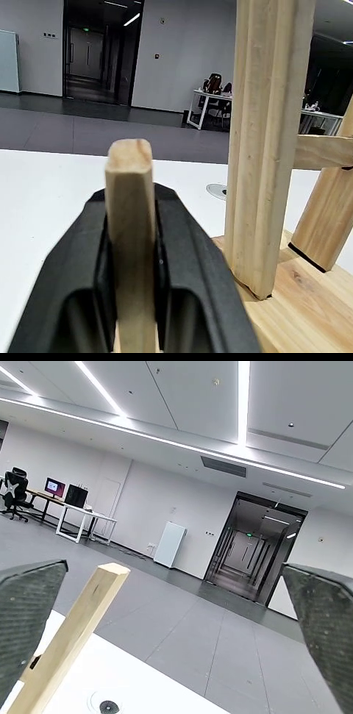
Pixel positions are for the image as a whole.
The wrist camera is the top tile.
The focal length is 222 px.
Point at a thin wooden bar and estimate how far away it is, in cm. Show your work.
Pixel: (130, 221)
Edges: (112, 247), (154, 245)
Size in pixels = sqrt((154 - 112)**2 + (247 - 245)**2) = 42 px
Real size ~ 1.3 cm
Depth = focal length * real size / size in pixels = 222 * 1.3 / 42 = 6.9 cm
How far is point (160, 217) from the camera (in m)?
0.069
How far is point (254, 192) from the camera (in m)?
0.134
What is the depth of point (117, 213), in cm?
6.2
